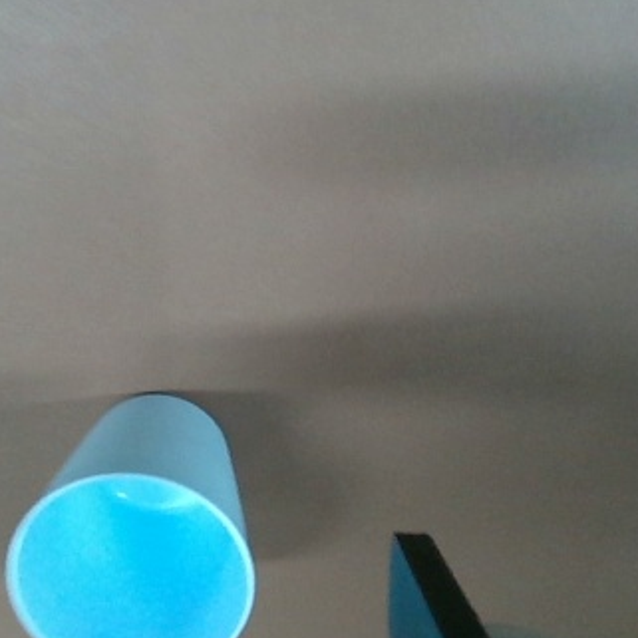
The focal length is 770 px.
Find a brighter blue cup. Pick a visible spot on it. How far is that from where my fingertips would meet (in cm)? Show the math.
Where the fingertips would meet: at (164, 573), depth ~ 16.4 cm
Brighter blue cup: at (130, 561), depth ~ 29.1 cm
Ahead = object depth - fingertip depth = 29.1 - 16.4 = 12.7 cm
Right of the fingertips ~ -2.1 cm
Down from the fingertips ~ 4.3 cm
Total distance = sqrt(ahead**2 + right**2 + down**2) = sqrt(12.7**2 + (-2.1)**2 + 4.3**2) = 13.6 cm
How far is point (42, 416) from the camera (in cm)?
31.7
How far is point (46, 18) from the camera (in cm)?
27.4
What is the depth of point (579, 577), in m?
0.327
